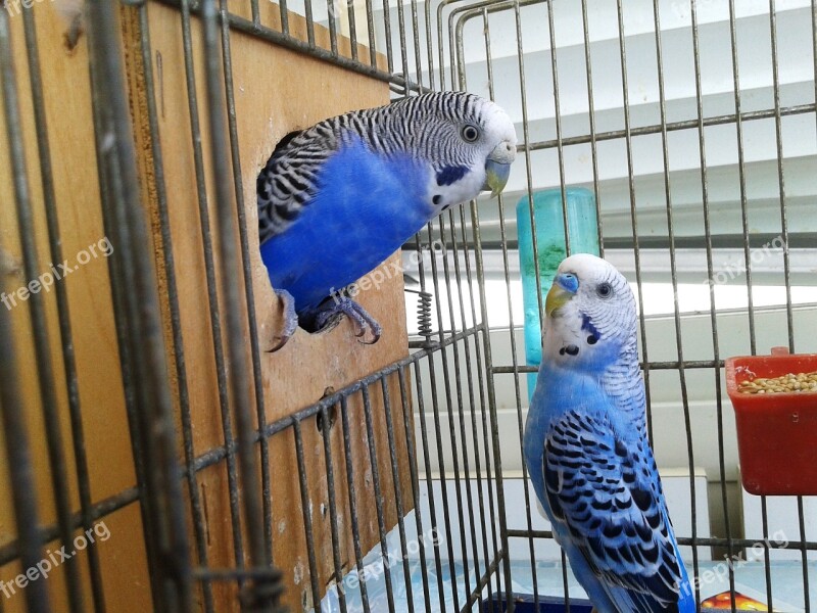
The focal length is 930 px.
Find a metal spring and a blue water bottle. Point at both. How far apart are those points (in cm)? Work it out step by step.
Metal spring: pixel (422, 318), depth ≈ 32.6 cm
Blue water bottle: pixel (549, 252), depth ≈ 39.8 cm
Gap across the image ≈ 6.2 cm
Depth gap = 39.8 - 32.6 = 7.2 cm
Total distance = sqrt(gap across the image^2 + depth gap^2) = sqrt(6.2^2 + 7.2^2) = 9.5 cm
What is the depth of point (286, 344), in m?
0.259
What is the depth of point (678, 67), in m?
0.471
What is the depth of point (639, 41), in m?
0.466
